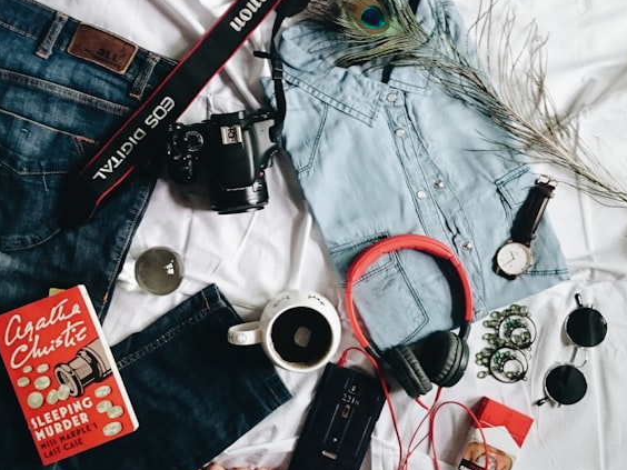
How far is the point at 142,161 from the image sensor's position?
108cm

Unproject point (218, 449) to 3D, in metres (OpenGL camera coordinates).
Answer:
(-0.15, -0.34, -1.09)

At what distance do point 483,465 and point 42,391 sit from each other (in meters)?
0.71

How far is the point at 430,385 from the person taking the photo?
108cm

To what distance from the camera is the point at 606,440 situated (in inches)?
45.3

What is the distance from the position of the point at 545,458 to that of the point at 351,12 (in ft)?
2.60

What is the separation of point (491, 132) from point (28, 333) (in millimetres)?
805

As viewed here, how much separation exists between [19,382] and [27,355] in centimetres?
4

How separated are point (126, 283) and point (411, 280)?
1.52 ft

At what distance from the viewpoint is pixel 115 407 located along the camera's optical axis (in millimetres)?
1042

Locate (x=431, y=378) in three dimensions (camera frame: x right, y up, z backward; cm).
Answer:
(18, -23, -109)

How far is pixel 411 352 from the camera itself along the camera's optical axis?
1089 millimetres

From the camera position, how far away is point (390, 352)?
1.10 m

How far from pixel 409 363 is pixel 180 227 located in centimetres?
43

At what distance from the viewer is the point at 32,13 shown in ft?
3.52

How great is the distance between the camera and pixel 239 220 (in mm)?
1128

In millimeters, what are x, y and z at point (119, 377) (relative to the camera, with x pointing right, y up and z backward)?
(-303, -222, -1048)

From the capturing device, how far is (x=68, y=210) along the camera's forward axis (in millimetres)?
1061
